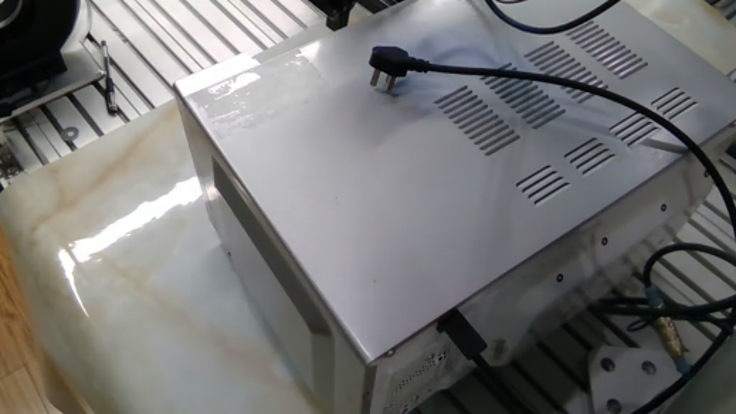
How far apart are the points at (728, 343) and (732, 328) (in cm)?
0.9
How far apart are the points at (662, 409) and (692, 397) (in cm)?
5.7
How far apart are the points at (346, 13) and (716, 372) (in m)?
0.512
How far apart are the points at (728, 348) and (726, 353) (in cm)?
0.3
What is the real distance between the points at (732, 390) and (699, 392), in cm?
3.6
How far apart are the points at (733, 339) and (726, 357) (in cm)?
1.2
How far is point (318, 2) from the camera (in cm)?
67.0
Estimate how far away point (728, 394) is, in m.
0.343
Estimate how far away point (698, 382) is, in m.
0.377
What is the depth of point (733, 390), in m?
0.338
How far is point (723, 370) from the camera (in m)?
0.347
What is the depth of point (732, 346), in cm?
34.1
